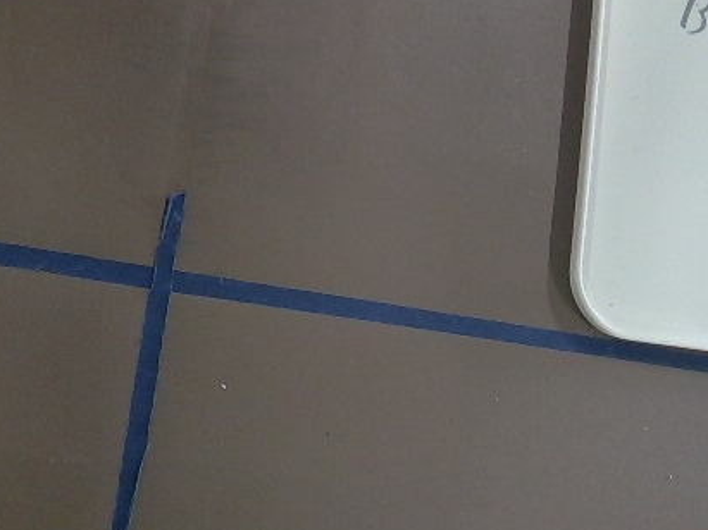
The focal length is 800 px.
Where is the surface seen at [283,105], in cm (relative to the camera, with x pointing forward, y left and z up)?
(38.1, 3.3, 7.5)

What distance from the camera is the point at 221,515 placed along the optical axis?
35.3cm

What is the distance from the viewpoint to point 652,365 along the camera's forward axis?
0.42m

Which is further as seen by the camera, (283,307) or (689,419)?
(689,419)

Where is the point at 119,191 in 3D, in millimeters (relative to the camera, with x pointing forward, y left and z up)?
(356, 102, 32)

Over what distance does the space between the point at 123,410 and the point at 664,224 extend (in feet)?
0.97

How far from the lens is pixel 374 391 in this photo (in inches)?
14.93

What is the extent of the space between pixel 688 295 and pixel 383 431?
7.43 inches

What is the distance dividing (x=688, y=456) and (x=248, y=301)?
0.25 m

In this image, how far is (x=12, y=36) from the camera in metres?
0.35

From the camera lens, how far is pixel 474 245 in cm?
40.2

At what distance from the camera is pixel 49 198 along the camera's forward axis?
1.138ft

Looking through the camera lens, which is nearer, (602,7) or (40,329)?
(40,329)

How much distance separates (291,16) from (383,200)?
0.319 ft

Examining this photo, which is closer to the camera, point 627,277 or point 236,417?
point 236,417

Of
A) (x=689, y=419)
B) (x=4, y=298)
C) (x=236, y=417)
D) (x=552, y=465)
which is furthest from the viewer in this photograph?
(x=689, y=419)

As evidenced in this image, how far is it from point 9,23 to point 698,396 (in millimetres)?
387

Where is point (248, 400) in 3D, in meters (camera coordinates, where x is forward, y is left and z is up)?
(0.362, 0.047, -0.061)

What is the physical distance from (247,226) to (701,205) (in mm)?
254

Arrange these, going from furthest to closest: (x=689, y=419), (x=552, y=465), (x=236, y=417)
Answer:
(x=689, y=419), (x=552, y=465), (x=236, y=417)

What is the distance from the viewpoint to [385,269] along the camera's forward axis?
38.7cm

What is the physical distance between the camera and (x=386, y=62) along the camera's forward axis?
0.40 metres

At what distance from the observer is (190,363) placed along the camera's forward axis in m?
0.36
